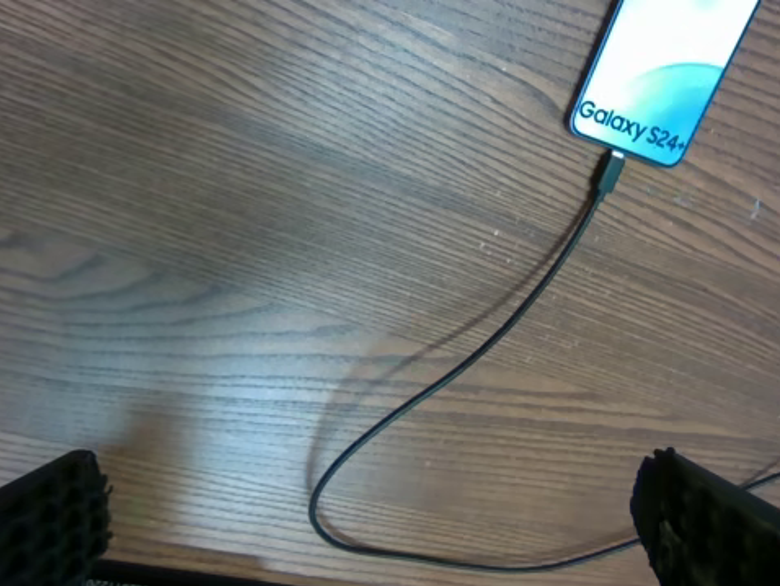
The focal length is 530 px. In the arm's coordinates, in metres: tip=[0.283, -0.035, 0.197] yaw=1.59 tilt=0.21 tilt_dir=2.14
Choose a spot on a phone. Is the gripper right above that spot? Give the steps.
Phone: pixel (669, 46)
Spot straight below the gripper: (291, 228)
Offset right in the picture: about 0.196 m
Offset up in the picture: about 0.095 m
Picture right, in the arm's axes = (cos(yaw), sin(yaw)) = (cos(1.59), sin(1.59)) = (-0.019, 1.000)
Picture up, in the arm's axes = (-sin(yaw), cos(yaw)) = (-1.000, -0.019)
Move = offset right * picture right + offset up * picture up = 0.196 * (-0.019, 1.000) + 0.095 * (-1.000, -0.019) = (-0.099, 0.194) m
New position = tip + move = (0.283, -0.035) + (-0.099, 0.194) = (0.184, 0.159) m
Length of the move = sqrt((-0.099)^2 + 0.194^2) = 0.218 m
Lined up (within 0.02 m)? 0.218 >= 0.02, so no
